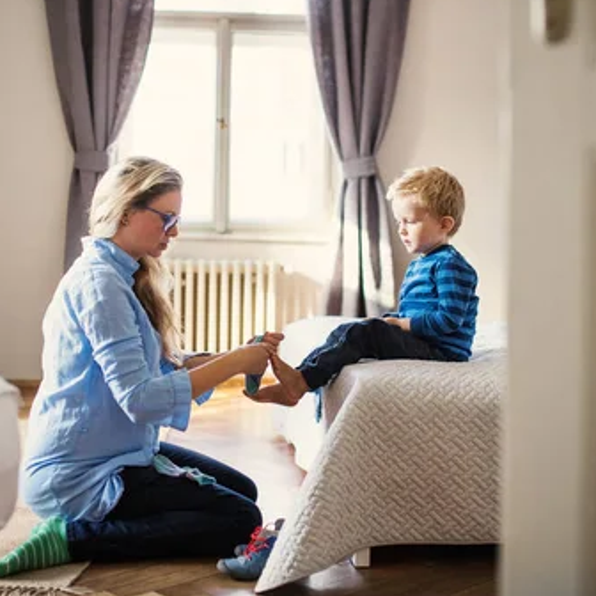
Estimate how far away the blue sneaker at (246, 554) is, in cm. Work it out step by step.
Opposite edges: (222, 573), (284, 519)
True size across the line of sight ≈ 16.5 cm
Apparent size = √((284 - 222)² + (573 - 519)²) = 82 px
Focal length ≈ 1030 px
Distance from the camera = focal length × true size / apparent size = 1030 × 16.5 / 82 = 207.3 cm
